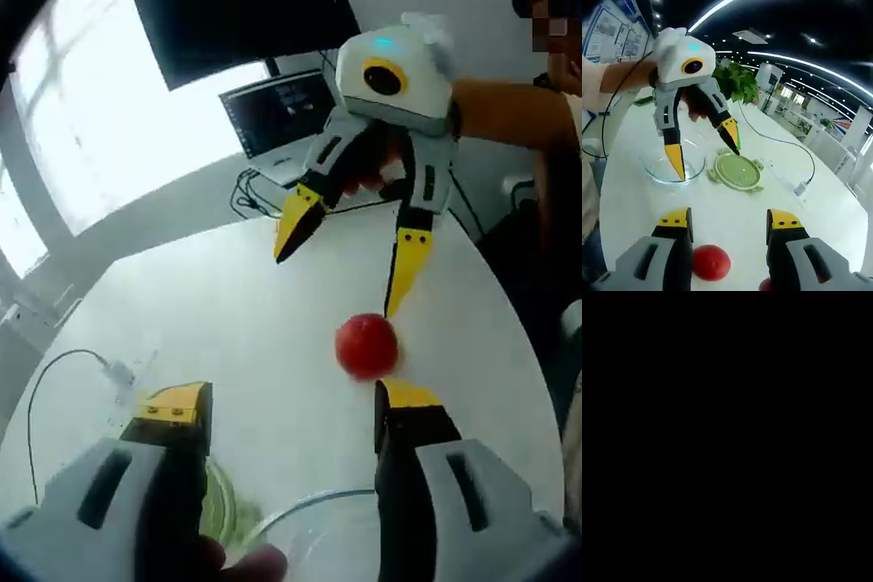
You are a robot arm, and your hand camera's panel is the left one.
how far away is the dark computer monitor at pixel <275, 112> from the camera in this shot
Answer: 0.636 m.
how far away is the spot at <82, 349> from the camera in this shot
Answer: 0.489 m.
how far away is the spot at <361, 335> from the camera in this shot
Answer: 0.247 m.
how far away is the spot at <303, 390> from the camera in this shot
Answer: 0.277 m.
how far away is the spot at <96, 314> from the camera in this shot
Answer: 0.609 m.
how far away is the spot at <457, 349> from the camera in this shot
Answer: 0.244 m.
